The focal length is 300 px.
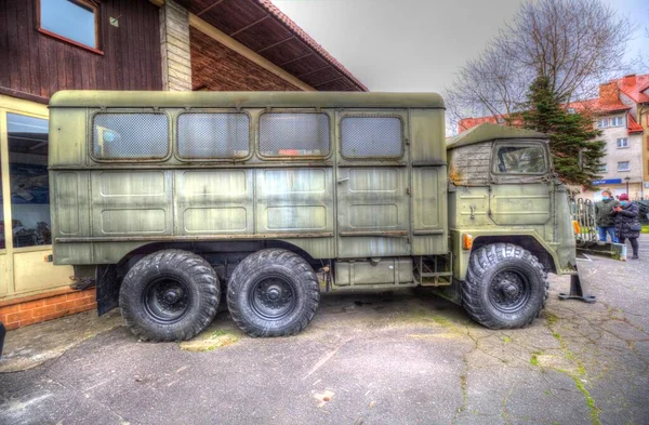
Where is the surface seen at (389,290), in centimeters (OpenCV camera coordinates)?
(125, 149, 564)

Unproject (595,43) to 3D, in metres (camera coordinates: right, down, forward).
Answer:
(12.25, -7.63, 13.38)

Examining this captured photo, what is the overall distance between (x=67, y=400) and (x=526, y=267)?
17.2 feet

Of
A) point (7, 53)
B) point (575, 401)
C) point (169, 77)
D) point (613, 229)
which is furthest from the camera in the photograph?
point (613, 229)

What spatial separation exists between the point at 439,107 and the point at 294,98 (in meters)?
1.94

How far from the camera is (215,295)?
12.2 feet

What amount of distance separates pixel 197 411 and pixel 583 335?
4.52 metres

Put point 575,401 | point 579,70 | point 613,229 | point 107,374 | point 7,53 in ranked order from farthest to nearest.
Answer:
point 579,70 → point 613,229 → point 7,53 → point 107,374 → point 575,401

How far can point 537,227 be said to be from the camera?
165 inches

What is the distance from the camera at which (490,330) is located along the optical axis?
393 cm

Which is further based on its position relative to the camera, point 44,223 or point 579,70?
point 579,70

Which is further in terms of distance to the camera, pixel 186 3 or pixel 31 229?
pixel 186 3

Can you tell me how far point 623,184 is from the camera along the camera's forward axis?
32.0 metres

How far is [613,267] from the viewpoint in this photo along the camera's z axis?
23.9 ft

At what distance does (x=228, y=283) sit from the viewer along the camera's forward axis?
377cm

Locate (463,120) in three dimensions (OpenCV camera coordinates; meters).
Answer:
(7.90, -5.23, 16.83)

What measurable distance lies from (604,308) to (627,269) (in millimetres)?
3779

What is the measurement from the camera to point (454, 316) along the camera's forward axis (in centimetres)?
441

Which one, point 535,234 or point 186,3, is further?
point 186,3

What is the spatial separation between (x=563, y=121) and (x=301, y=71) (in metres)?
11.4

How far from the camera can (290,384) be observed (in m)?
2.84

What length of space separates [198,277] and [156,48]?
5.22 m

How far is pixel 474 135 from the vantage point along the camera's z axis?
4258mm
